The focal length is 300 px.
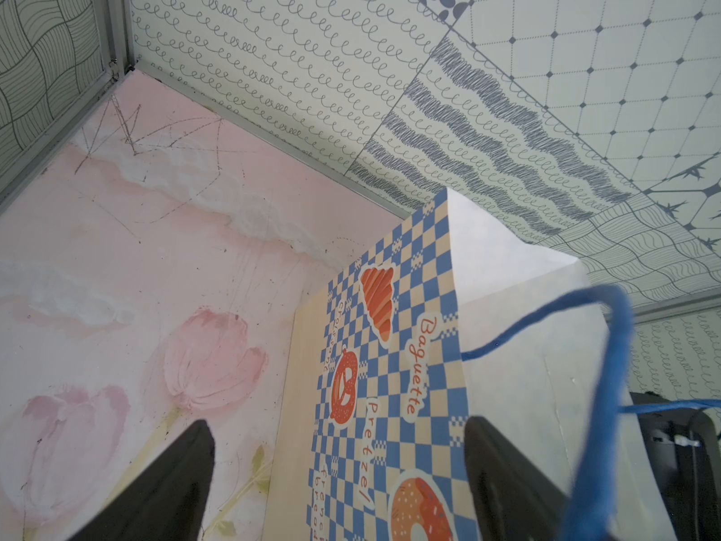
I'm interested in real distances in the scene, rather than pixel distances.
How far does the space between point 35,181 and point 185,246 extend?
164 mm

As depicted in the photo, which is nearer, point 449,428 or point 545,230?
point 449,428

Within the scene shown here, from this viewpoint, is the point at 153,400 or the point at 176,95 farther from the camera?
the point at 176,95

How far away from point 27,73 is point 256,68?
0.264 metres

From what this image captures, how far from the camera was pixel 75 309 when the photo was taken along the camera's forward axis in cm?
28.9

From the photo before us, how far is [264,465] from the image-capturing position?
1.091 feet

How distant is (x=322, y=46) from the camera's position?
0.402 meters

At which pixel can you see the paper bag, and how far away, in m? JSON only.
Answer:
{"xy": [403, 374], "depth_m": 0.191}

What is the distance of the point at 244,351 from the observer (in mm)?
362

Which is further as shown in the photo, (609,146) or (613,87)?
(609,146)

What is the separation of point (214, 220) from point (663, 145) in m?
0.640

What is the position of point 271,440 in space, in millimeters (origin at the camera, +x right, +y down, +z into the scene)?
(-103, 182, 345)

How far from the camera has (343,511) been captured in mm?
208

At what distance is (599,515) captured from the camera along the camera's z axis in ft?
0.215

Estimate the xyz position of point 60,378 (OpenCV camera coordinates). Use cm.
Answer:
(-28.4, 9.5, 26.7)

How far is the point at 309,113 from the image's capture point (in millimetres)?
485

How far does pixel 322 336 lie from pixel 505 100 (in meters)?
0.391

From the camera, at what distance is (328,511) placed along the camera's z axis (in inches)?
8.87
